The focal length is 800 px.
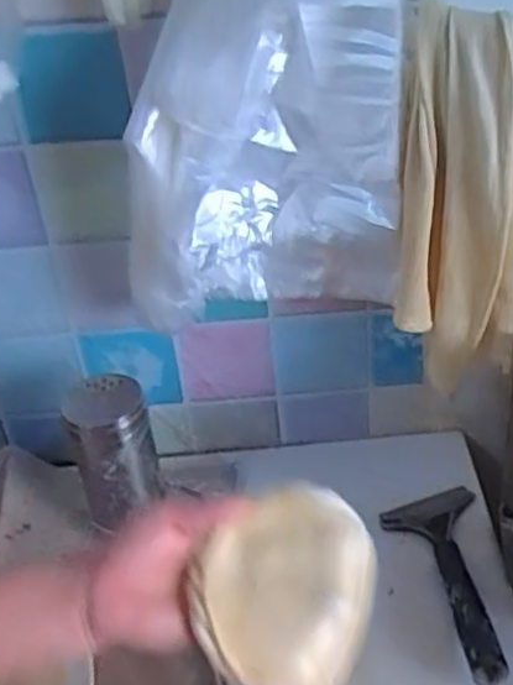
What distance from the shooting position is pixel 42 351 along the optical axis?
2.809 feet

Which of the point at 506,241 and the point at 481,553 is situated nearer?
the point at 506,241

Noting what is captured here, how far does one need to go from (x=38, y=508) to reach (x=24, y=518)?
18 millimetres

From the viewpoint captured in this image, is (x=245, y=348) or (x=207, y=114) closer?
(x=207, y=114)

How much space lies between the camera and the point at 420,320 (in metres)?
0.698

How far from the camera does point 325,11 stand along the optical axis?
0.579 metres

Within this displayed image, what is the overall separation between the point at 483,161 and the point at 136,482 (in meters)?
0.442

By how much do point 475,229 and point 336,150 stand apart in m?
0.135

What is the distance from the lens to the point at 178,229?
632 mm

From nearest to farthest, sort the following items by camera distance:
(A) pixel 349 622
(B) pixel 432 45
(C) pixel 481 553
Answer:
(A) pixel 349 622 → (B) pixel 432 45 → (C) pixel 481 553

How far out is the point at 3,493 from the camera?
2.867 feet

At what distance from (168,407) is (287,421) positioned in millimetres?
134

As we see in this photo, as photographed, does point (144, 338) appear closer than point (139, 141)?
No

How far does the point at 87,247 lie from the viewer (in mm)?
780

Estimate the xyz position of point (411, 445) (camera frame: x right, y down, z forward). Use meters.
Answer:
(0.178, 0.118, 0.912)

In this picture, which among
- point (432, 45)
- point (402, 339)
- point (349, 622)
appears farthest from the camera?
point (402, 339)

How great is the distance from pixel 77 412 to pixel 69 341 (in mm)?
117

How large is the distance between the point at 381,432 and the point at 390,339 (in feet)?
0.420

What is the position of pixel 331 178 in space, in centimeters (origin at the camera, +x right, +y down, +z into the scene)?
(6.6, -14.3, 68.6)

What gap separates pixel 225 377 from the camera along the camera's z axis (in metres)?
0.872

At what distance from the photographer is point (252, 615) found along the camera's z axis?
475 mm

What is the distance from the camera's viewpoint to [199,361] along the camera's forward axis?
0.865 metres

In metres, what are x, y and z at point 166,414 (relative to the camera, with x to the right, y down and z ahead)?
(-0.099, 0.079, 0.894)
